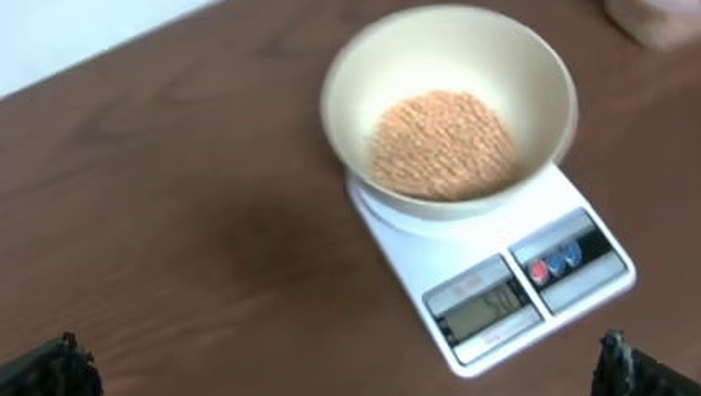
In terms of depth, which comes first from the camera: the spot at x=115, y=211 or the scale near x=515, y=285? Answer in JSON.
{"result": "scale near x=515, y=285"}
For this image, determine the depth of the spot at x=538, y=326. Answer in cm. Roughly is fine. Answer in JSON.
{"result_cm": 37}
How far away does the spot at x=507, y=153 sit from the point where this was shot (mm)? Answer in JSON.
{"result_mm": 408}
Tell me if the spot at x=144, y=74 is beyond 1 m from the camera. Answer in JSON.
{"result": false}
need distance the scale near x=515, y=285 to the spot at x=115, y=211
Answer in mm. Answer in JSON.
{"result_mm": 346}
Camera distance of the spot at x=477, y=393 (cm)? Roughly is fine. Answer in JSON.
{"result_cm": 37}
